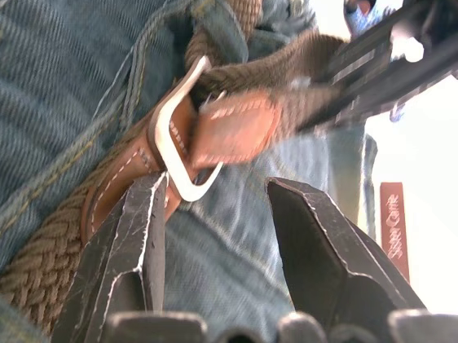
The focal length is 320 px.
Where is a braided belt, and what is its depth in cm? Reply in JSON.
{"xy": [182, 141], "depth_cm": 11.4}
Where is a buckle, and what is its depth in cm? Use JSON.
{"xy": [191, 192], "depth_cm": 11.6}
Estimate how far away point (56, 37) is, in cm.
9.3
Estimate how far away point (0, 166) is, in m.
0.079
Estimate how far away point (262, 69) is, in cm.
13.2
